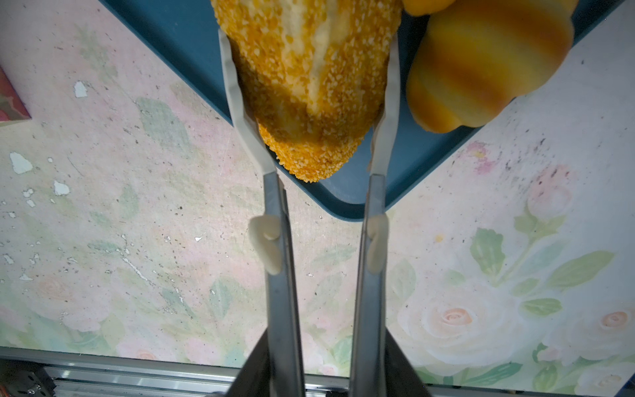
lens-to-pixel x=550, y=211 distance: 18 cm
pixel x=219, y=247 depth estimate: 22 cm
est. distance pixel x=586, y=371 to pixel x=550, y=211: 22 cm
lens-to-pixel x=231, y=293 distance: 24 cm
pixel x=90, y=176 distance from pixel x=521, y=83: 32 cm
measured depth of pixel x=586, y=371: 25 cm
